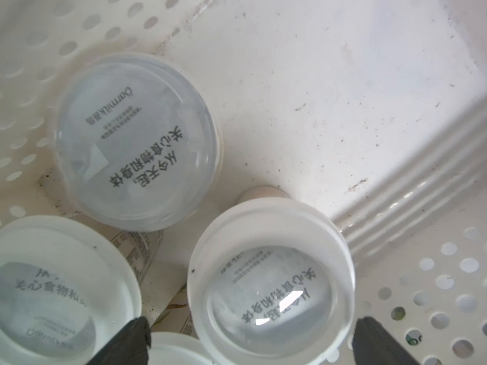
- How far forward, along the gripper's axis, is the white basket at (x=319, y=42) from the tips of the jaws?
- Roughly 10.8 centimeters ahead of the tips.
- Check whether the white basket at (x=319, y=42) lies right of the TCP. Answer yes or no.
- Yes.
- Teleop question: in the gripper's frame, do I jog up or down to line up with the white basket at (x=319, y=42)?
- It's up.
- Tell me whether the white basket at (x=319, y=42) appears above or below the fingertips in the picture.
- In the picture, the white basket at (x=319, y=42) is above the fingertips.
